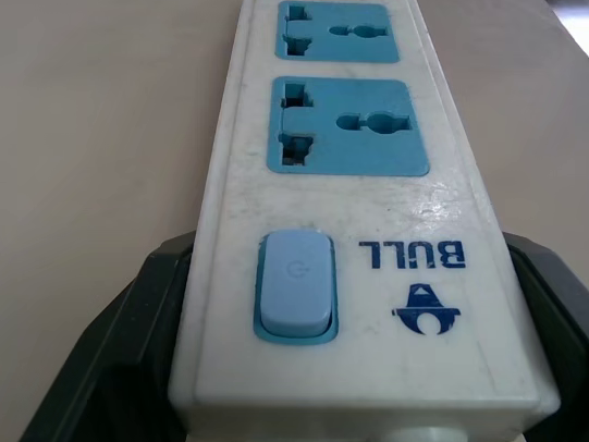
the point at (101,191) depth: 0.122 m
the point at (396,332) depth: 0.065 m
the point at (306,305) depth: 0.065 m
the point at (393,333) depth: 0.065 m
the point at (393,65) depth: 0.106 m
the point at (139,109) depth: 0.143 m
